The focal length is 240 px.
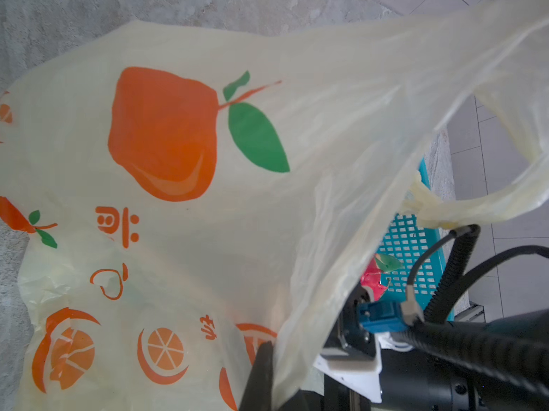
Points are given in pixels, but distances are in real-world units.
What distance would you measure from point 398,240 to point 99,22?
502 mm

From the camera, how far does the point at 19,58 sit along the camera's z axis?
0.23m

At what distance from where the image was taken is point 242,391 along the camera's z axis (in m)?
0.10

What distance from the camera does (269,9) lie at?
38.1 cm

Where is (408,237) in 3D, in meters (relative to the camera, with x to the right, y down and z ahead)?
(0.229, 0.052, 0.406)

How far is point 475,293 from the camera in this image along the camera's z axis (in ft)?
2.23

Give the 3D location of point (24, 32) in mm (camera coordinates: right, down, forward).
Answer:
(-240, -156, 229)

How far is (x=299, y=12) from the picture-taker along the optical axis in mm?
413

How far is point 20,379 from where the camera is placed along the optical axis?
204 mm

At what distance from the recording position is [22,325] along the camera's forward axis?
20.6 cm

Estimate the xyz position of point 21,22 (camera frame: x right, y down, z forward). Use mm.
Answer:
(-242, -165, 229)

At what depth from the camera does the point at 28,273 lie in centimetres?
19.1

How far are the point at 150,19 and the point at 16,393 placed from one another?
1.263ft

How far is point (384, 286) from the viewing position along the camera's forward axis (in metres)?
0.37

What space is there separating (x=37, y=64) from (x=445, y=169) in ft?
2.60
